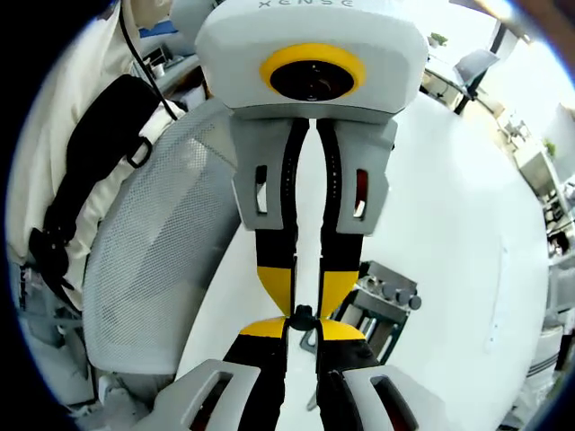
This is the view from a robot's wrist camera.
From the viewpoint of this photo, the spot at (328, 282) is 4.3 inches away.
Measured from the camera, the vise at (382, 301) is 8.4 inches away.
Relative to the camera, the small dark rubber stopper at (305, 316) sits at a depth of 4.5 inches.
